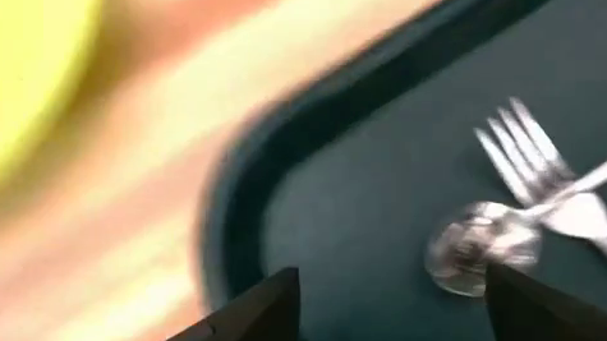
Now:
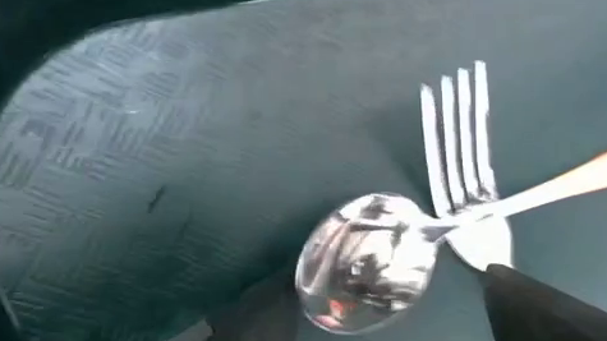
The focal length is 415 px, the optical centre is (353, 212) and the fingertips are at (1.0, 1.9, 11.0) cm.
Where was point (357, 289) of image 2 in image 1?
[466, 262]
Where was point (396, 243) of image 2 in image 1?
[495, 233]
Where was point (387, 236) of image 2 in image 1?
[487, 230]
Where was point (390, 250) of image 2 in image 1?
[492, 238]
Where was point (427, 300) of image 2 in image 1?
[543, 270]
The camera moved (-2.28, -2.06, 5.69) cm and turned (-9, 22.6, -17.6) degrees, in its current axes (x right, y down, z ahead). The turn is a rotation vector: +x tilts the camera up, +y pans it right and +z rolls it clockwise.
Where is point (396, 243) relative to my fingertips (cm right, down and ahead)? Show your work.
Same point in image 1: (495, 233)
Lens distortion: small
Without the rotation = (495, 233) rotated by (9, -22.6, 17.6) degrees = (326, 184)
Parallax in x = 326 − 396 = -70 px
Pixels from centre = 326 − 353 = -27 px
Depth = (focal length × move right − pixels from centre × move ahead) ÷ parallax = (415 × (-2.28) − (-27) × 5.69) ÷ (-70) = (-946.2 − (-153.63)) ÷ (-70) = -792.57 ÷ (-70) = 11.3 cm
Right of the camera = (x − centre x) × depth ÷ focal length = (396 − 353) × 11.3 ÷ 415 = 1.2 cm
Down from the camera = (y − centre y) × depth ÷ focal length = (243 − 212) × 11.3 ÷ 415 = 0.8 cm
Offset = (right, down, depth) − fingertips = (1.2, 0.8, 11.3) − (1.0, 1.9, 11.0) = (0.2, -1.1, 0.3) cm
Would the fingertips close on that exact spot? maybe
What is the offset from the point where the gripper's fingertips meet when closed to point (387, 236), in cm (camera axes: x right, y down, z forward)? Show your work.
Same point in image 1: (487, 230)
Lens distortion: small
Without the rotation = (487, 230) rotated by (9, -22.6, 17.6) degrees = (320, 179)
Parallax in x = 320 − 387 = -67 px
Pixels from centre = 320 − 353 = -33 px
Depth = (focal length × move right − pixels from centre × move ahead) ÷ parallax = (415 × (-2.28) − (-33) × 5.69) ÷ (-67) = (-946.2 − (-187.77)) ÷ (-67) = -758.43 ÷ (-67) = 11.3 cm
Right of the camera = (x − centre x) × depth ÷ focal length = (387 − 353) × 11.3 ÷ 415 = 0.9 cm
Down from the camera = (y − centre y) × depth ÷ focal length = (236 − 212) × 11.3 ÷ 415 = 0.7 cm
Offset = (right, down, depth) − fingertips = (0.9, 0.7, 11.3) − (1.0, 1.9, 11.0) = (-0.1, -1.2, 0.3) cm
Would the fingertips close on that exact spot? maybe
